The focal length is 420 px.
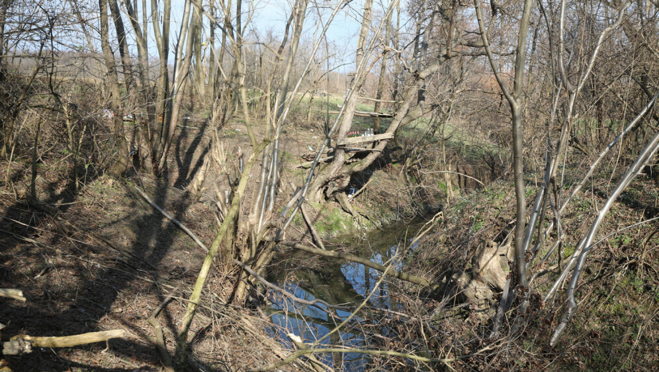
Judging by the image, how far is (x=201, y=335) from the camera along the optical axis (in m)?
4.79

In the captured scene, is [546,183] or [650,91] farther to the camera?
[650,91]

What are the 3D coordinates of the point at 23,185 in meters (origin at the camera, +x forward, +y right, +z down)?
(6.13, -4.48, 0.00)

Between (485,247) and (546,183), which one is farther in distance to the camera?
(485,247)

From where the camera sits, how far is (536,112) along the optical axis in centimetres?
885

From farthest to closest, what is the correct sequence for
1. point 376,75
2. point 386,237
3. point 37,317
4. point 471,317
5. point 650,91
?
point 376,75
point 386,237
point 650,91
point 471,317
point 37,317

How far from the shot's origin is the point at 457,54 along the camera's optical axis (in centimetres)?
817

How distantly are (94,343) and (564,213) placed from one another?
7048mm

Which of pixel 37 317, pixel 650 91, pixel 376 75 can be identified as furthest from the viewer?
pixel 376 75

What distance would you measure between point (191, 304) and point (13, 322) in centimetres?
154

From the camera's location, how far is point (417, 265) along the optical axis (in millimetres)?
7844

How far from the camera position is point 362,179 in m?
13.3

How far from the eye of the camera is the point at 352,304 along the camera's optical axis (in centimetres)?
740

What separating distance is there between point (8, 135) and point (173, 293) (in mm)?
3794

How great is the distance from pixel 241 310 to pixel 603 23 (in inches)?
296

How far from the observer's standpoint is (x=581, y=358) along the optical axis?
16.1ft

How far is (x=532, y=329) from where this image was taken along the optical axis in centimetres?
435

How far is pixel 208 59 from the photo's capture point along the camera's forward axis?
54.4 ft

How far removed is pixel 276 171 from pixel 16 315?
3.45m

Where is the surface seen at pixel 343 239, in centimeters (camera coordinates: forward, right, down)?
(1105, 36, 140)

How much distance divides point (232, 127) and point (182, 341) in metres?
11.5

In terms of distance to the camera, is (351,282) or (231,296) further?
(351,282)

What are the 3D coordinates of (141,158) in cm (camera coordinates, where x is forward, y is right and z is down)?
(934, -418, -61)
